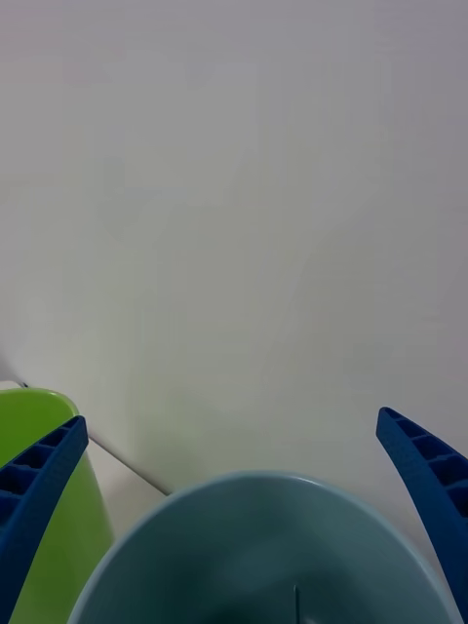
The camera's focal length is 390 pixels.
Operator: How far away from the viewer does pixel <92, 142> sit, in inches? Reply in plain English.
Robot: Pixel <92, 142> is at a depth of 12.8 inches.
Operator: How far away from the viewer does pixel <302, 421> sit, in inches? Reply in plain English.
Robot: Pixel <302, 421> is at a depth of 11.3 inches.
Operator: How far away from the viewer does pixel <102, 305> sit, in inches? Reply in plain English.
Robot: Pixel <102, 305> is at a depth of 16.6 inches.
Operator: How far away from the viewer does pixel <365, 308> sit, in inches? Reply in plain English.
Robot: Pixel <365, 308> is at a depth of 8.7 inches.
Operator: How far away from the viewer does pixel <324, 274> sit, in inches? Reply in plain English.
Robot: Pixel <324, 274> is at a depth of 9.0 inches.
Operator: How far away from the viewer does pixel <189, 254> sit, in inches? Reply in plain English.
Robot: Pixel <189, 254> is at a depth of 11.8 inches.
